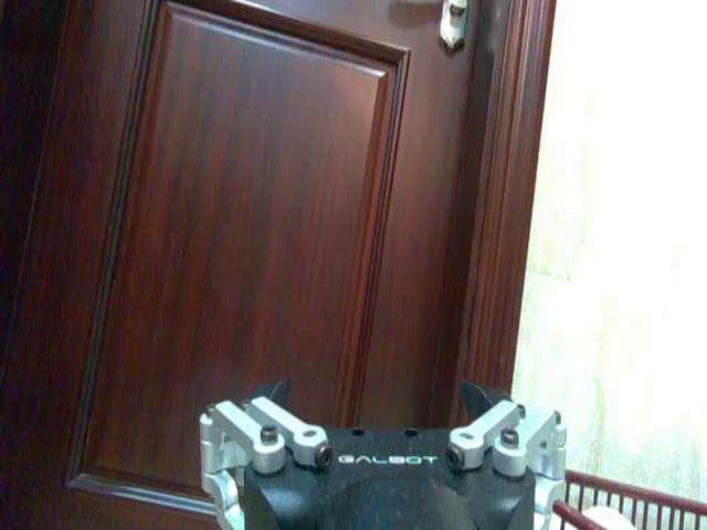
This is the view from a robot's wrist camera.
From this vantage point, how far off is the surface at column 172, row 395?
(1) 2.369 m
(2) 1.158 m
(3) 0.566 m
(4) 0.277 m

(3) 0.566 m

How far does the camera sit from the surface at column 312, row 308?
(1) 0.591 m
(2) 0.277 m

(1) 0.591 m

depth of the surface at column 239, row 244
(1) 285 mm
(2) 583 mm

(2) 583 mm

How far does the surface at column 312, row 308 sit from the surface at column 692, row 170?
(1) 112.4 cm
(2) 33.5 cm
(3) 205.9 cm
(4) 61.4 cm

(4) 61.4 cm

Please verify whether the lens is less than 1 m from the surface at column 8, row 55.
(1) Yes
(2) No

(1) Yes

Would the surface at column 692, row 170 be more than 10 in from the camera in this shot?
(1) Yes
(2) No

(1) Yes

